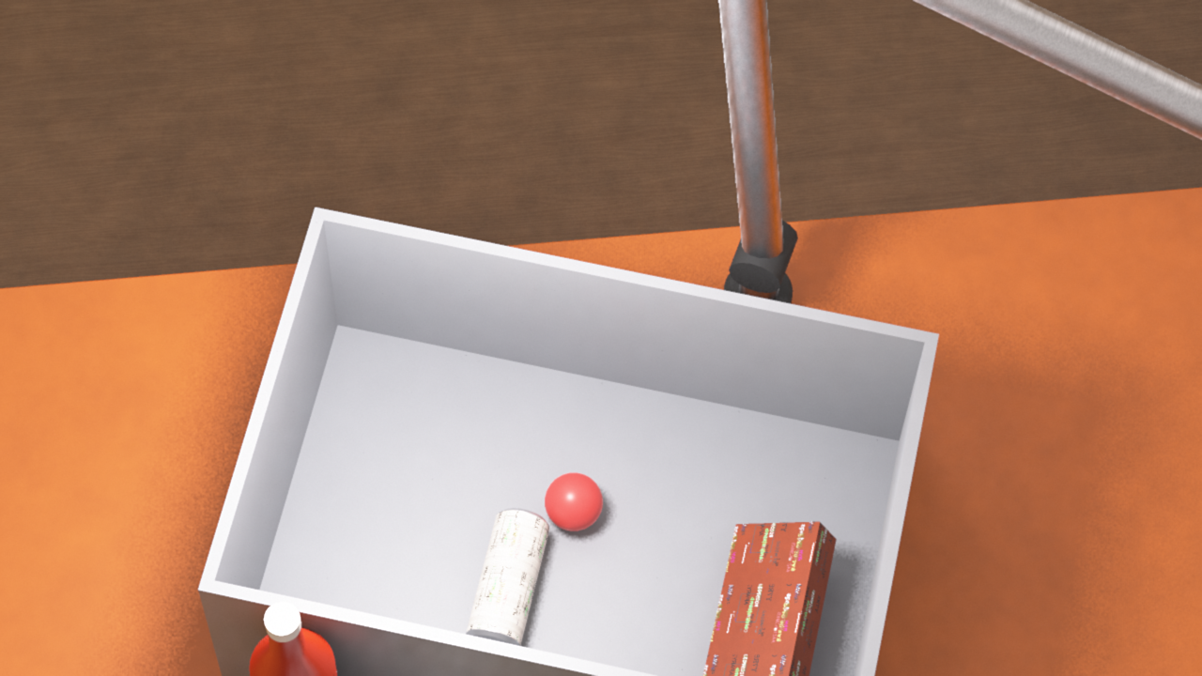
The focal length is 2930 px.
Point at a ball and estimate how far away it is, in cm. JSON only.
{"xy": [573, 501], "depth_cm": 282.5}
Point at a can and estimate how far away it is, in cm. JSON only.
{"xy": [509, 576], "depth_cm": 279.0}
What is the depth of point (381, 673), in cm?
269.1
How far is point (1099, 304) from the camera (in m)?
2.998
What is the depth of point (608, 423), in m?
2.923
